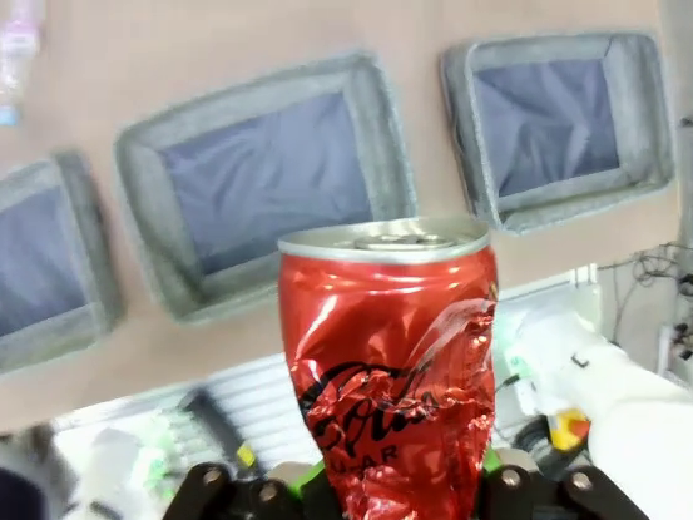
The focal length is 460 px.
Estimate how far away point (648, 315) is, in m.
1.862
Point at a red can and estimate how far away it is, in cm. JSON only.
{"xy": [386, 301], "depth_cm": 9.6}
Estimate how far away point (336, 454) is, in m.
0.106
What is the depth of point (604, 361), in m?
0.618
